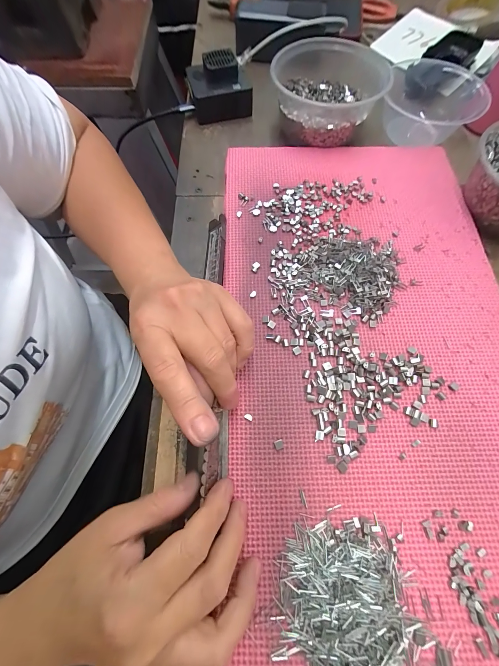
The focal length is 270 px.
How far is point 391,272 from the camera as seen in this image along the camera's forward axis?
25.8 centimetres

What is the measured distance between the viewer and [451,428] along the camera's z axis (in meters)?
0.216

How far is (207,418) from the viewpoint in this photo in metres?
0.137

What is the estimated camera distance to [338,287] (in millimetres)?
254

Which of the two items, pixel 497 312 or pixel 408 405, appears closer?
pixel 408 405

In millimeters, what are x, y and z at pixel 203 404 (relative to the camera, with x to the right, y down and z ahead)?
(-24, 38, 141)

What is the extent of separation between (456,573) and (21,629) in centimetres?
26.3

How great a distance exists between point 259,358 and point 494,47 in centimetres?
57.7

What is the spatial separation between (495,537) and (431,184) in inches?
13.34

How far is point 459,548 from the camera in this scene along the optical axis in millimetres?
185

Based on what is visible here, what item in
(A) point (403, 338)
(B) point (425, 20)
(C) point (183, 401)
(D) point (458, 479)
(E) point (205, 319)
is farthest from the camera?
(B) point (425, 20)

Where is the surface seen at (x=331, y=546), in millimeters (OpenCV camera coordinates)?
(56, 147, 184)

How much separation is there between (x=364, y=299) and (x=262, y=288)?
95 millimetres

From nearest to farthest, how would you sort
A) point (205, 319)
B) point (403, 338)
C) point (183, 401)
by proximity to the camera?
point (183, 401) → point (205, 319) → point (403, 338)

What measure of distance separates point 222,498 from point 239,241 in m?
0.231

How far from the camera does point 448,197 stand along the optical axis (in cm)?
30.3

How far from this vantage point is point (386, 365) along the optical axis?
23.2 centimetres

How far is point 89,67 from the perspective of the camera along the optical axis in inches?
19.15

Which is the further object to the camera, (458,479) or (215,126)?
(215,126)

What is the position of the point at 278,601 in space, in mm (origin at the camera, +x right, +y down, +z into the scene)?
(19, 176, 175)

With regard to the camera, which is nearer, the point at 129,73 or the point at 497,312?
the point at 497,312

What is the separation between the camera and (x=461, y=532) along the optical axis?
190 millimetres

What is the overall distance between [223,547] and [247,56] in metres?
0.556
